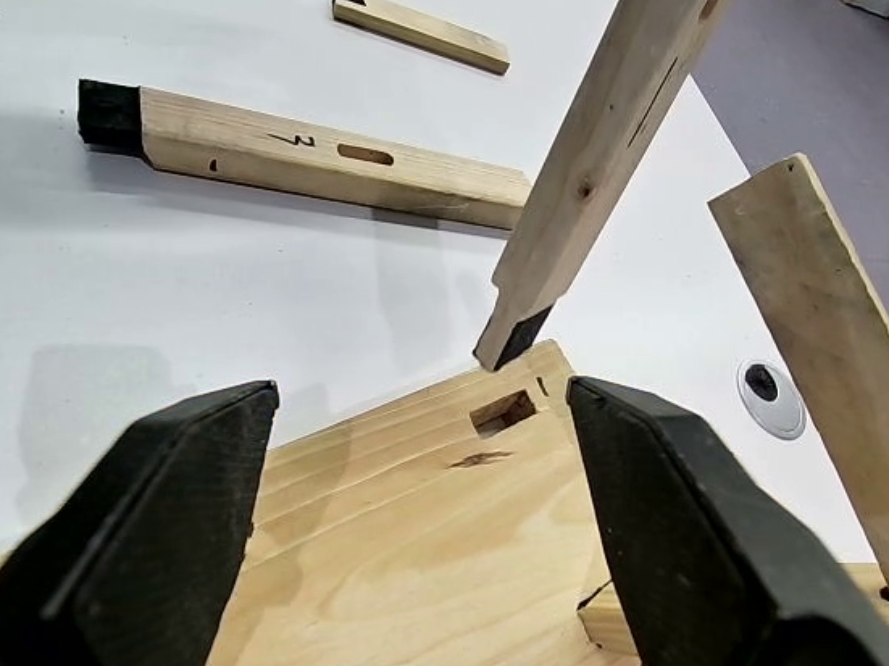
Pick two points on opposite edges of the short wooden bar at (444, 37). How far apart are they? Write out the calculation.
Actual size ≈ 13.7 cm
Edges: (333, 0), (509, 60)
Size in the image = √((509 − 333)² + (60 − 0)²) = 186 px
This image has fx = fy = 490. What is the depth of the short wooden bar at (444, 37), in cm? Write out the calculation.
Distance = focal length × actual size ÷ size in the image = 490 × 13.7 ÷ 186 = 36.1 cm
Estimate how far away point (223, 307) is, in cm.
22.4
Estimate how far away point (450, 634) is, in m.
0.17
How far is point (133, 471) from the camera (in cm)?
6.4
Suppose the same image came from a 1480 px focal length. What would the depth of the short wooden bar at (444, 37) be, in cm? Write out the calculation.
Distance = focal length × actual size ÷ size in the image = 1480 × 13.7 ÷ 186 = 109.0 cm
